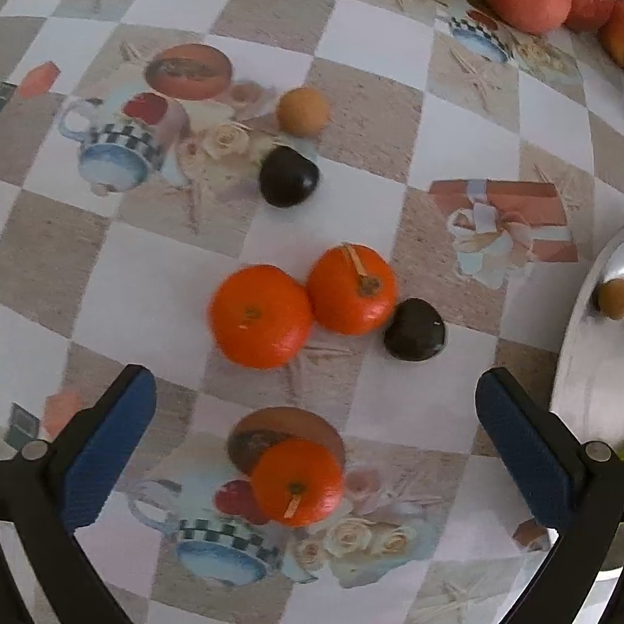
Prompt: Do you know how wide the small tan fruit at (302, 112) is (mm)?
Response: 27

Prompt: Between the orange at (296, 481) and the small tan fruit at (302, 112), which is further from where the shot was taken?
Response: small tan fruit

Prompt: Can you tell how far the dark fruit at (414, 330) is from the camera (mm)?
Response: 157

